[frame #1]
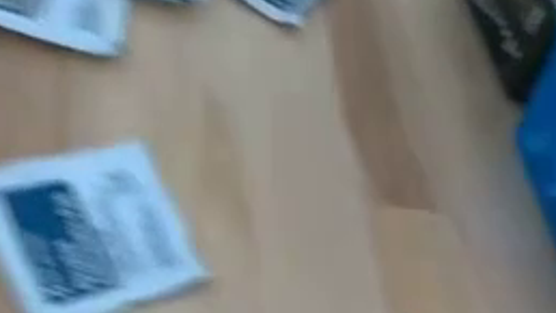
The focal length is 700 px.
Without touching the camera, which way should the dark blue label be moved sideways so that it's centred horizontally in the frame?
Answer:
right
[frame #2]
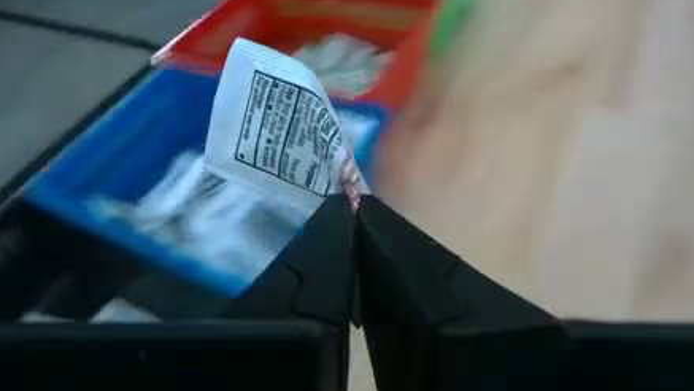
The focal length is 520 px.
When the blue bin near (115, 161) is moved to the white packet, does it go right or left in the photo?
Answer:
right
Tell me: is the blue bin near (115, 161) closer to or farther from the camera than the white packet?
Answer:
farther
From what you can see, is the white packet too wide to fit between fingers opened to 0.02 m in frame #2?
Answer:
yep
